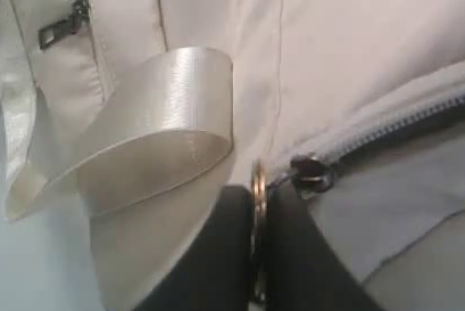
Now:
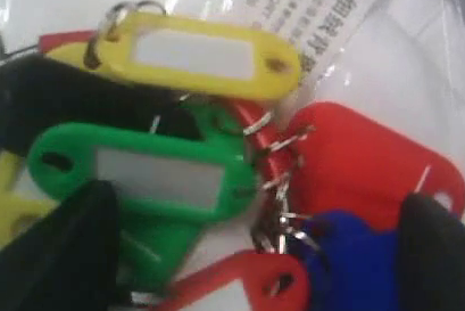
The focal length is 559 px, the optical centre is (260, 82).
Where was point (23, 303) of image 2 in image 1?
on the gripper
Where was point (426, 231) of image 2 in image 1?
on the gripper
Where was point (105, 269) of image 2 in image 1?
on the gripper
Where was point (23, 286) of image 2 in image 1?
on the gripper
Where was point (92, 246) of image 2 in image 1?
on the gripper
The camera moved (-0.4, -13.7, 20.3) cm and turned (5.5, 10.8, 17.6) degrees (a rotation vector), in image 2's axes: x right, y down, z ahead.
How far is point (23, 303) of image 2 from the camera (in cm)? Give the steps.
Match in image 1: it moves with the camera, so can't triangulate
Depth ≈ 7.5 cm
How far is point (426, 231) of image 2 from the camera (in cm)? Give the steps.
Match in image 1: it moves with the camera, so can't triangulate
Depth ≈ 10.3 cm
